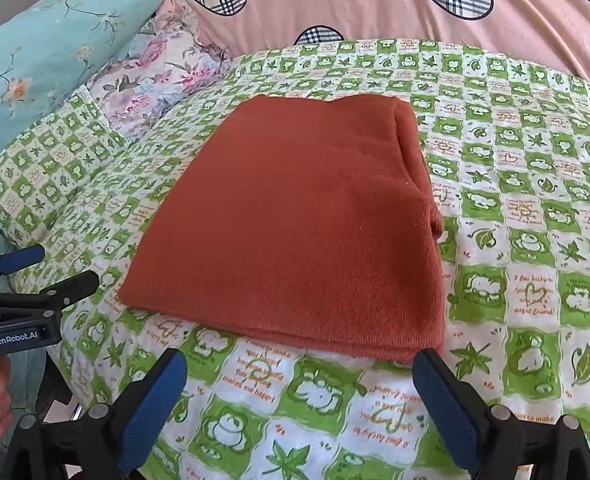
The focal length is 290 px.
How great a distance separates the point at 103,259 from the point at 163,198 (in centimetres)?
10.5

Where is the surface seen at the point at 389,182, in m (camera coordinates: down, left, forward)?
(-0.042, -0.066, 0.195)

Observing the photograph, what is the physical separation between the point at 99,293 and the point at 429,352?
0.948 feet

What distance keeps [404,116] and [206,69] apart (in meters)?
0.576

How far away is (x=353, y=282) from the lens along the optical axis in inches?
6.14

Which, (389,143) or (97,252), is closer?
(389,143)

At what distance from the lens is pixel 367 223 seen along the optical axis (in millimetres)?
178

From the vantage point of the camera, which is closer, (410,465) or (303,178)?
(410,465)

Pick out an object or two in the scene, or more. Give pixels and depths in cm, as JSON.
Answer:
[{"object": "soft rust-red knitted cloth", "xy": [288, 223], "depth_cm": 19.4}]

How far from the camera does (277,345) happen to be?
0.165 meters

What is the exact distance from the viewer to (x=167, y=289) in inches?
7.54

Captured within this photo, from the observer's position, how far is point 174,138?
46.2 centimetres

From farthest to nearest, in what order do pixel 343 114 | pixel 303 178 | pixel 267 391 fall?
pixel 343 114 > pixel 303 178 > pixel 267 391

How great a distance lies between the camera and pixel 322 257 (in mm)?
171

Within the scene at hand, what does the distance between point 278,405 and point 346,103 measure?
1.014 feet

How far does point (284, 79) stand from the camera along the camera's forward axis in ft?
1.586

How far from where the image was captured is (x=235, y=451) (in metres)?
0.129

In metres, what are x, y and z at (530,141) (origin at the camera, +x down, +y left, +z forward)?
(-0.130, -0.284, 0.252)
